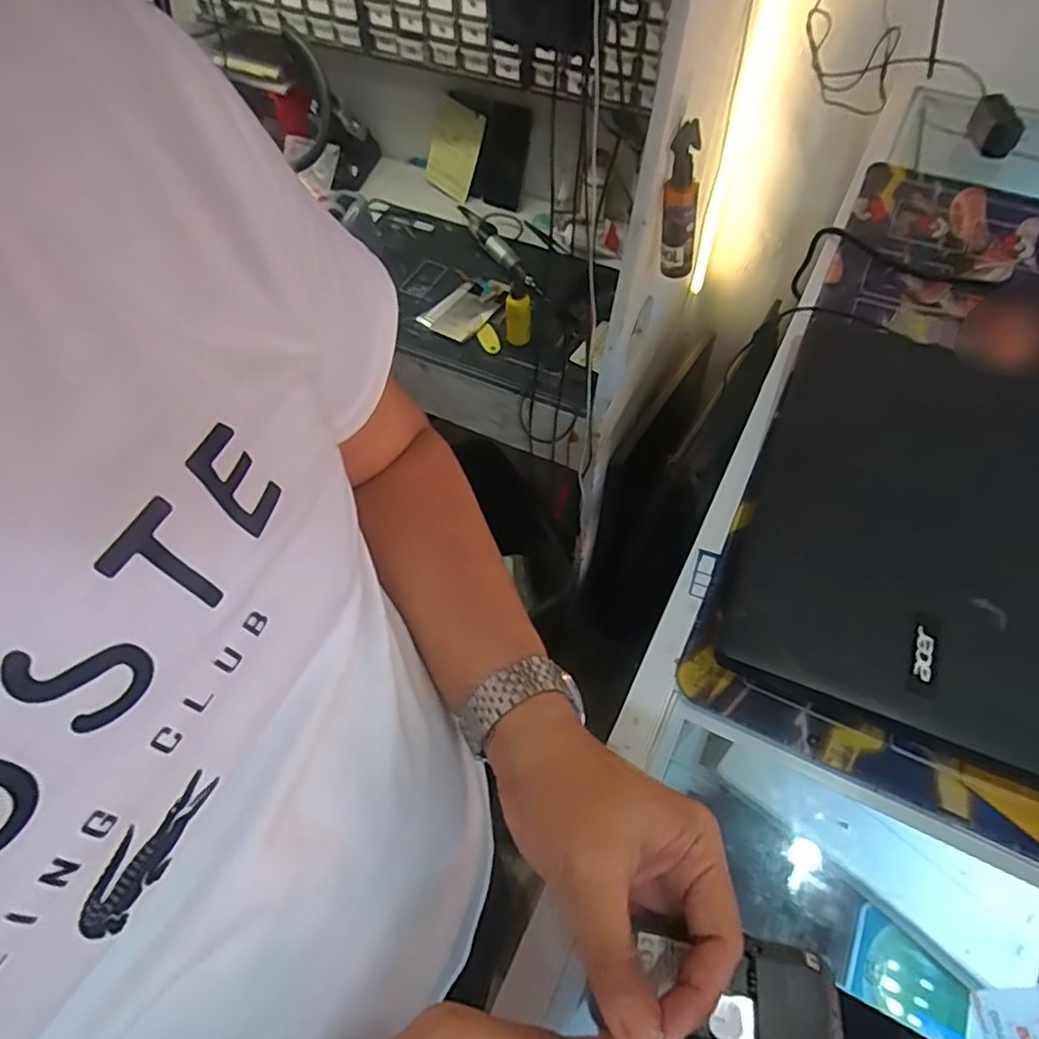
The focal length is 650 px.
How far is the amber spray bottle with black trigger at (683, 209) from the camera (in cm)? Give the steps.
Edges: (685, 120), (675, 279)
Physical size ~ 18.1 cm
Size in pixels = sqrt((685 - 675)**2 + (279 - 120)**2) = 159 px
Distance from the camera = focal length * physical size / size in pixels = 650 * 18.1 / 159 = 74.0 cm
